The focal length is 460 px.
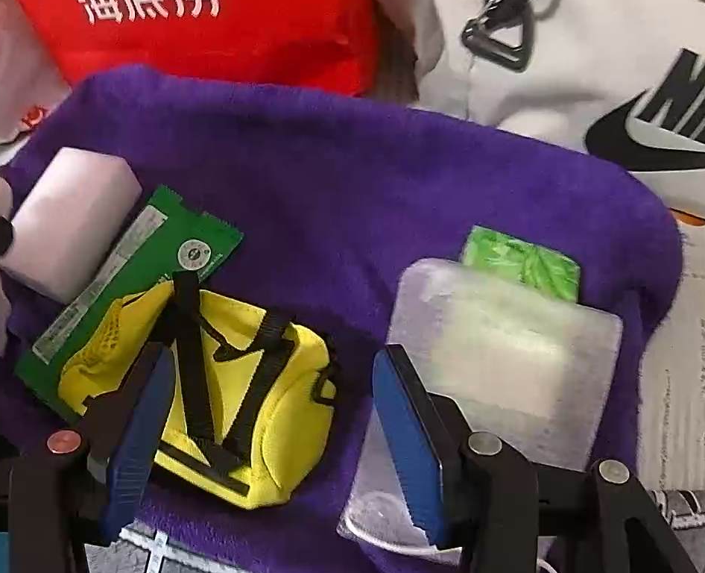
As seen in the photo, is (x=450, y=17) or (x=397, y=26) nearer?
(x=450, y=17)

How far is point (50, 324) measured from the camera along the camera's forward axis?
0.633 ft

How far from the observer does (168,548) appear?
16.2 cm

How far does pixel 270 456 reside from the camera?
153 mm

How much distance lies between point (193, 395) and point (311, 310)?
6.4 centimetres

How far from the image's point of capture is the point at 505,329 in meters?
0.17

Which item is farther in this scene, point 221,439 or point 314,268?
point 314,268

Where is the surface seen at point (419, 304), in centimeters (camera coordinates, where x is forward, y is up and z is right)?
(17.2, -0.7, 2.5)

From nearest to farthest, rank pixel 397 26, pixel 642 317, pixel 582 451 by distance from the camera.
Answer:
pixel 582 451, pixel 642 317, pixel 397 26

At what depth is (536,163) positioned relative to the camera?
0.678 feet

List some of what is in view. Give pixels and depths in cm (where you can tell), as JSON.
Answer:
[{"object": "green packet", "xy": [146, 282]}, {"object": "yellow mesh pouch", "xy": [243, 416]}, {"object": "white sponge", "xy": [75, 215], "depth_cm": 19.4}, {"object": "purple towel", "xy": [414, 192], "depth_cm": 22.8}]

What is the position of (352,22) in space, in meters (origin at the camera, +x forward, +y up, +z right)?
(0.200, 0.129, 0.004)

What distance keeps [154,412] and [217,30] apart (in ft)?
0.65

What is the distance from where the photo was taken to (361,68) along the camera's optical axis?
0.23 meters

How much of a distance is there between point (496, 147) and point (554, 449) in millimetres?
140

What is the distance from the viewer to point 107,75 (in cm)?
23.6

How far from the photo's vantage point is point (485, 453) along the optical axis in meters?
0.08

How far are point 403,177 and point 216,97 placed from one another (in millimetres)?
112
